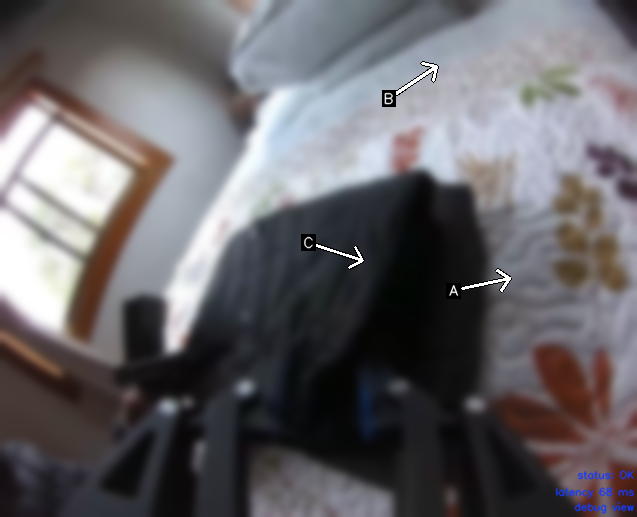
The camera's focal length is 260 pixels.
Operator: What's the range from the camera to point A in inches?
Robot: 5.5 inches
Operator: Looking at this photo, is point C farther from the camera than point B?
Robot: no
